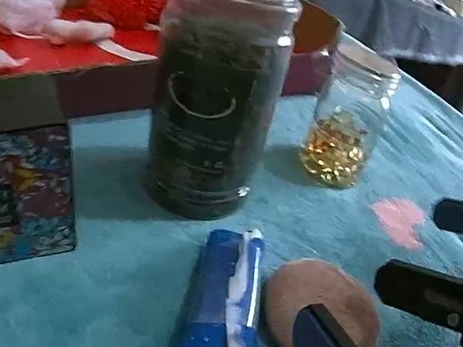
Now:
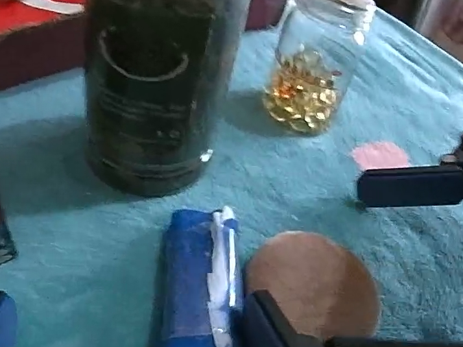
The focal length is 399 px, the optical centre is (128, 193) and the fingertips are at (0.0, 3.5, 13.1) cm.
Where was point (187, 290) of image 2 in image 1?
[211, 288]
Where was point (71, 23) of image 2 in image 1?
[144, 67]
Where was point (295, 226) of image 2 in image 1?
[313, 256]
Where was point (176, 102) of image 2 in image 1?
[223, 137]
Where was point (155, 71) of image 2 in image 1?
[210, 110]
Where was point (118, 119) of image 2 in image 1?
[175, 146]
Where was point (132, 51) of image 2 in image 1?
[193, 92]
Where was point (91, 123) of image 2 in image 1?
[152, 151]
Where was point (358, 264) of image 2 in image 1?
[365, 293]
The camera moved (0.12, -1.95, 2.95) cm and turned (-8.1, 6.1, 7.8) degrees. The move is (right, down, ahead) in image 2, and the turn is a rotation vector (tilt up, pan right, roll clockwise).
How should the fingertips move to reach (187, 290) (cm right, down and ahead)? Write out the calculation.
In image 1: (211, 288)
Lens distortion: small
Without the rotation = (211, 288) rotated by (8.1, -6.1, -7.8) degrees = (174, 220)
Disparity in y = 220 − 290 = -70 px
Pixels from centre = 220 − 193 = 27 px
Depth = (focal length × move down − pixels from centre × move ahead) / disparity = (399 × (-1.95) − 27 × 2.95) / (-70) = (-778.05 − 79.65) / (-70) = -857.7 / (-70) = 12.3 cm
Right of the camera = (x − centre x) × depth / focal length = (187 − 128) × 12.3 / 399 = 1.8 cm
Down from the camera = (y − centre y) × depth / focal length = (290 − 193) × 12.3 / 399 = 3.0 cm
Offset = (right, down, depth) − fingertips = (1.8, 3.0, 12.3) − (0.0, 3.5, 13.1) = (1.8, -0.5, -0.8) cm
Between the fingers? yes
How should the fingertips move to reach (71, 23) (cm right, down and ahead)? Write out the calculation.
In image 1: (144, 67)
Lens distortion: too large to triangulate
Estimated depth ≈ 19.1 cm
Right of the camera ≈ -2.9 cm
Down from the camera ≈ -8.8 cm
Offset = (right, down, depth) − fingertips = (-2.9, -8.8, 19.1) − (0.0, 3.5, 13.1) = (-2.9, -12.3, 6.0) cm
Between the fingers? no
